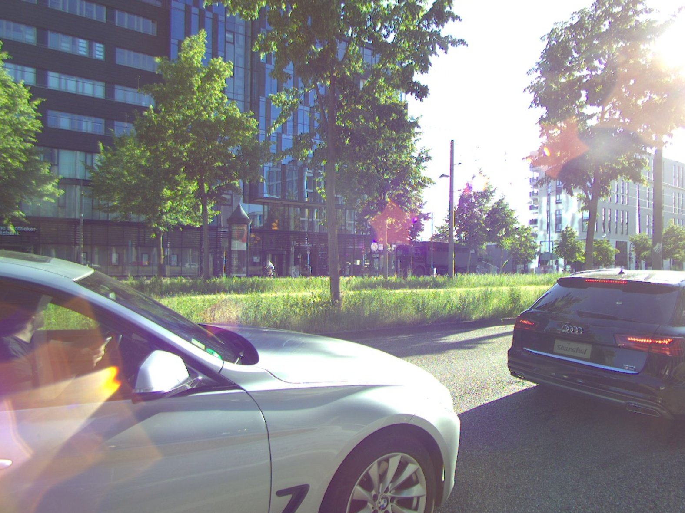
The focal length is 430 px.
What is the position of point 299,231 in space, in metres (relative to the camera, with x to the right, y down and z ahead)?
(-4.98, -2.76, 49.05)

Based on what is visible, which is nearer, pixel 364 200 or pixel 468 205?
pixel 364 200

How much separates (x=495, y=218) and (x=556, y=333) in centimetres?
2514

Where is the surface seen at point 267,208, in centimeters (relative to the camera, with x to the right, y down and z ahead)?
(-1009, -620, 5725)

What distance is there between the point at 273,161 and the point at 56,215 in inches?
1428

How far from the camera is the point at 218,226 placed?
44503 millimetres

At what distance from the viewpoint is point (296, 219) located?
54.9 metres

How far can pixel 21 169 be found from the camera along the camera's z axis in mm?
23127

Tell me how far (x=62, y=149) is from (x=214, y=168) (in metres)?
28.3

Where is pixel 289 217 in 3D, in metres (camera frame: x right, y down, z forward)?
(-6.11, -4.31, 49.06)

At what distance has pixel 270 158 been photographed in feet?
29.5

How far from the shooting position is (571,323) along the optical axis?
4.20m

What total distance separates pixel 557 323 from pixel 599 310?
0.38 m

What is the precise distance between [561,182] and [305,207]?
141ft

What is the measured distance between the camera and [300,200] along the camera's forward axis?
48084 mm

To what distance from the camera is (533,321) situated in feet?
15.4

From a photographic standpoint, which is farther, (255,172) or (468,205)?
(468,205)

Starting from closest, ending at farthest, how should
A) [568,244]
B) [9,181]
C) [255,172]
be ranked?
[255,172] < [9,181] < [568,244]

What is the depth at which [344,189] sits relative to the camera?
76.5ft

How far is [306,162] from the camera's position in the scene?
8661mm

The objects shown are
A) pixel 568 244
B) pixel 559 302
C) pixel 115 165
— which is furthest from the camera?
pixel 568 244

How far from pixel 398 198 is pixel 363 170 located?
114 inches

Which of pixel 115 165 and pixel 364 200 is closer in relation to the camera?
pixel 364 200
